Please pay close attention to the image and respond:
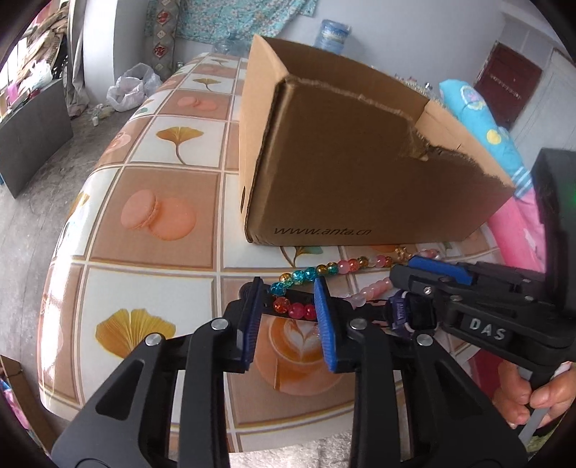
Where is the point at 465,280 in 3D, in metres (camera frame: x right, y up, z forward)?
(0.128, -0.038, 0.120)

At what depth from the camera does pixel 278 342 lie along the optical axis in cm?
12.0

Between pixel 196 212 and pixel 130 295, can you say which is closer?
pixel 130 295

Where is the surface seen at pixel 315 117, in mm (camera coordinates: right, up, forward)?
(10, 43, 78)

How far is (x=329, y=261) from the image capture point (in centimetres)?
16.6

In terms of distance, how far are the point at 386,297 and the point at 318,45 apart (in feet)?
6.501

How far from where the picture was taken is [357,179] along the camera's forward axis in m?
0.111

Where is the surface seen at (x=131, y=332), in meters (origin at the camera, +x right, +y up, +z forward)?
(-0.092, -0.060, 0.094)

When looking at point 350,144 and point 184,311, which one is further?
point 184,311

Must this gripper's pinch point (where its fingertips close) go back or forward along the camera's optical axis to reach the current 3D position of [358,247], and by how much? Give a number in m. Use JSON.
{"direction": "forward", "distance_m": 0.051}

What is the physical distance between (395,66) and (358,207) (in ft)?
8.035

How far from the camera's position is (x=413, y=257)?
0.162 m

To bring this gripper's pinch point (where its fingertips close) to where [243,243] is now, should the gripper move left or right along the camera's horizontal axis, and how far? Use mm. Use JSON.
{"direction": "left", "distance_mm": 32}

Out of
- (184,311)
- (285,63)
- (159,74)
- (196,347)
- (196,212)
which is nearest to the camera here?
(196,347)

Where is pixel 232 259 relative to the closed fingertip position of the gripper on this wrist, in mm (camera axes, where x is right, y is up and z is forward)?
(-38, 14, 14)

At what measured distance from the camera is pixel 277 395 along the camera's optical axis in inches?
3.92

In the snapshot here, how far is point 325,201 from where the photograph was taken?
0.123 m

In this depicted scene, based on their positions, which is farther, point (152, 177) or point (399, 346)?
point (152, 177)

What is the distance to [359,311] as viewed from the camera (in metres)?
0.141

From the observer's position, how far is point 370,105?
0.241 feet

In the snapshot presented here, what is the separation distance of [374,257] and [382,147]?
4.19 inches

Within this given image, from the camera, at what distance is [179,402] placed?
79mm

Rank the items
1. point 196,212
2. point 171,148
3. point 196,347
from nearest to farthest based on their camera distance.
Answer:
point 196,347, point 196,212, point 171,148

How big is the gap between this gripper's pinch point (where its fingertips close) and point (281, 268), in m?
0.023

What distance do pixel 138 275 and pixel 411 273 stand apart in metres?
0.182

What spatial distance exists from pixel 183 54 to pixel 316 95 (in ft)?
6.753

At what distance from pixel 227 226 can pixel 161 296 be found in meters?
0.069
